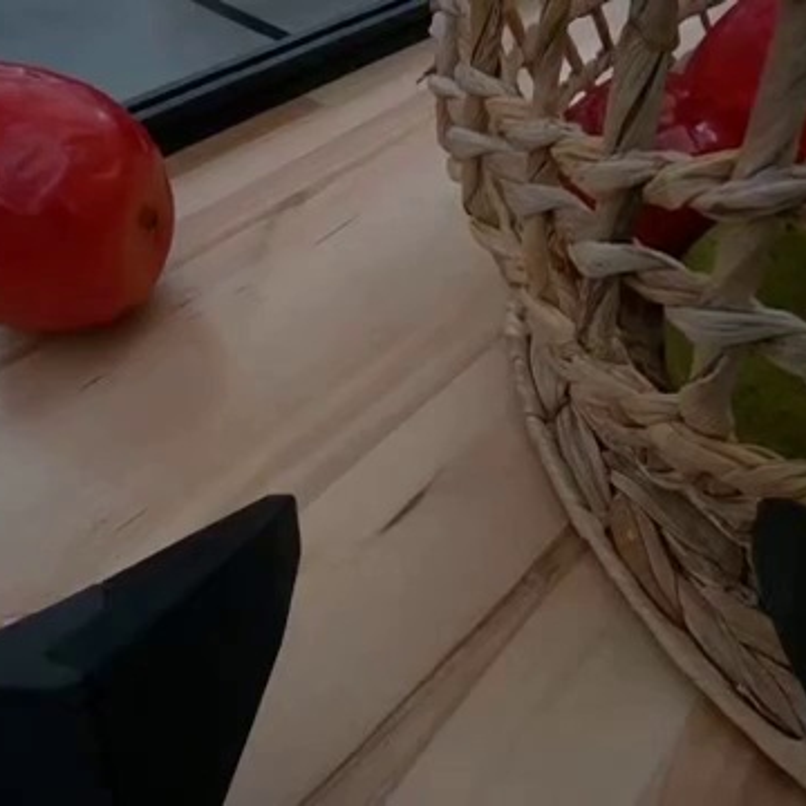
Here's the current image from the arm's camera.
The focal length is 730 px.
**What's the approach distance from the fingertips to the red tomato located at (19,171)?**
12.3cm

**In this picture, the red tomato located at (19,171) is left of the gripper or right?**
left

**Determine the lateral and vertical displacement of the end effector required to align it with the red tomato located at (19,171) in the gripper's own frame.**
left: 14.3cm; up: 4.9cm

